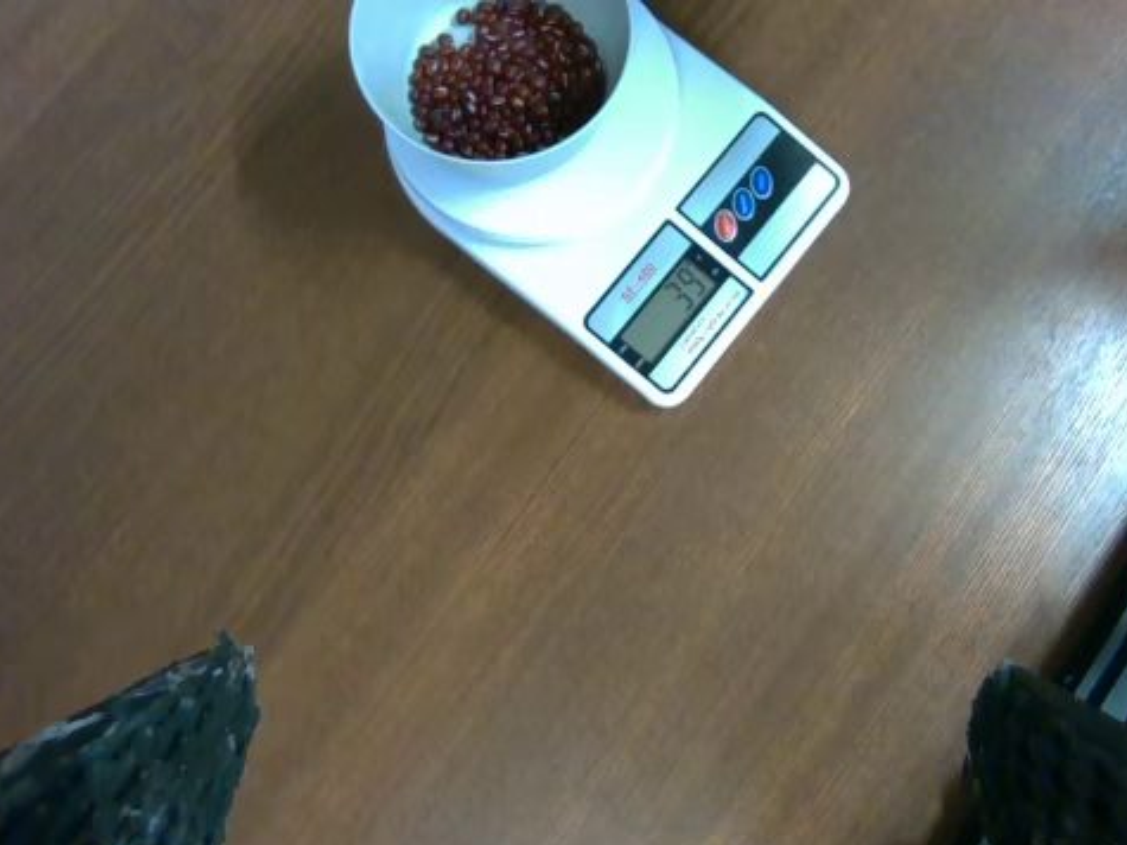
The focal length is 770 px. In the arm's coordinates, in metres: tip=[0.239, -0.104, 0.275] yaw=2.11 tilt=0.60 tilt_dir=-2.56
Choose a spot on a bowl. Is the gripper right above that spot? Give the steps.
Bowl: pixel (390, 48)
Where the gripper would land: (638, 577)
Offset right in the picture ~ -0.113 m
Offset up in the picture ~ 0.237 m
Picture right, in the arm's axes = (cos(yaw), sin(yaw)) = (cos(2.11), sin(2.11)) = (-0.513, 0.858)
Picture up, in the arm's axes = (-sin(yaw), cos(yaw)) = (-0.858, -0.513)
Move = offset right * picture right + offset up * picture up = -0.113 * (-0.513, 0.858) + 0.237 * (-0.858, -0.513) = (-0.145, -0.219) m
Target = tip + move = (0.239, -0.104) + (-0.145, -0.219) = (0.094, -0.323) m
Distance to move = sqrt((-0.145)**2 + (-0.219)**2) = 0.263 m
Lined up (within 0.02 m)? 0.263 >= 0.02, so no
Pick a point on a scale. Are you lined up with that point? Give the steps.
Scale: pixel (648, 240)
Where the gripper would land: (638, 577)
Offset right in the picture ~ 0.003 m
Offset up in the picture ~ 0.163 m
Picture right, in the arm's axes = (cos(yaw), sin(yaw)) = (cos(2.11), sin(2.11)) = (-0.513, 0.858)
Picture up, in the arm's axes = (-sin(yaw), cos(yaw)) = (-0.858, -0.513)
Move = offset right * picture right + offset up * picture up = 0.003 * (-0.513, 0.858) + 0.163 * (-0.858, -0.513) = (-0.141, -0.081) m
Target = tip + move = (0.239, -0.104) + (-0.141, -0.081) = (0.098, -0.185) m
Distance to move = sqrt((-0.141)**2 + (-0.081)**2) = 0.163 m
Lined up (within 0.02 m)? 0.163 >= 0.02, so no
